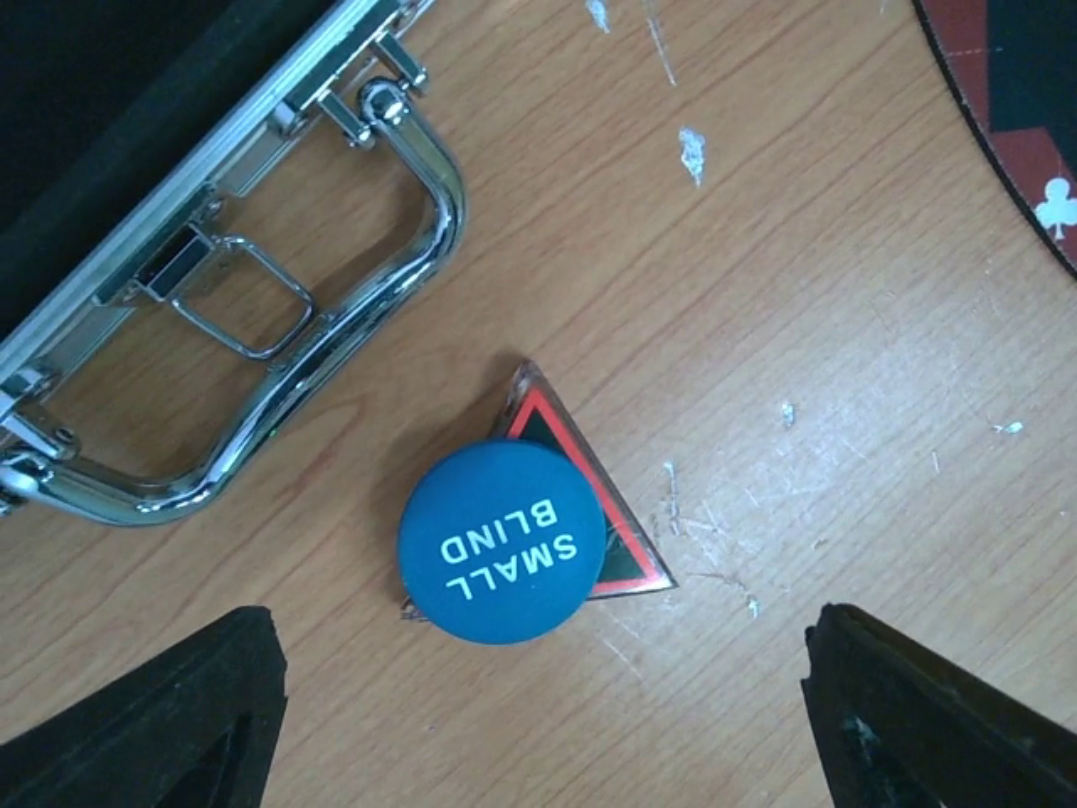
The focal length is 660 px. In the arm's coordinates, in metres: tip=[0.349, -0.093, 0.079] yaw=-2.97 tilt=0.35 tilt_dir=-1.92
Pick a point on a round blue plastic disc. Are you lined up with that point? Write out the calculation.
Round blue plastic disc: pixel (502, 526)
Where the gripper would land: (497, 529)
Offset right in the image ≈ 0.001 m
Offset up in the image ≈ 0.001 m
Image right, in the arm's axes = (cos(yaw), sin(yaw)) = (cos(-2.97), sin(-2.97)) = (-0.985, -0.171)
Image up, in the arm's axes = (-sin(yaw), cos(yaw)) = (0.171, -0.985)
Move = offset right × image right + offset up × image up = 0.001 × (-0.985, -0.171) + 0.001 × (0.171, -0.985) = (-0.001, -0.001) m
New position = tip + move = (0.349, -0.093) + (-0.001, -0.001) = (0.348, -0.094) m
Distance to move = √((-0.001)² + (-0.001)²) = 0.001 m
Lined up (within 0.02 m)? 0.001 < 0.02, so yes
